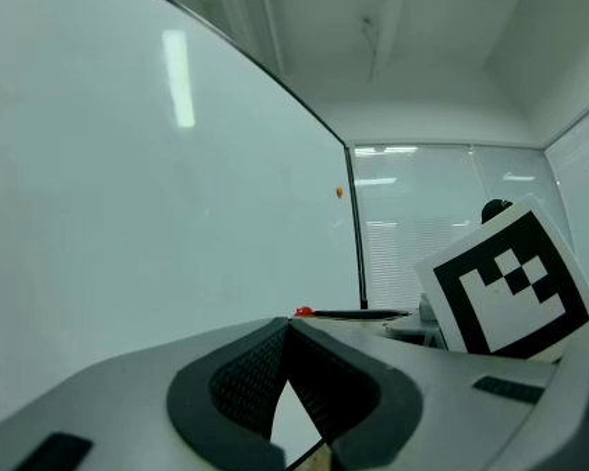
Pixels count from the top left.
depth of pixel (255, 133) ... 37 cm
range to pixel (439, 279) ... 8 cm
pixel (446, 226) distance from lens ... 165 cm
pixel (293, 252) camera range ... 41 cm
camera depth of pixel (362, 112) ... 187 cm
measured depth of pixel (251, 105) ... 37 cm
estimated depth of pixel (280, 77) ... 205 cm
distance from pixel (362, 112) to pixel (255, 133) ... 199 cm
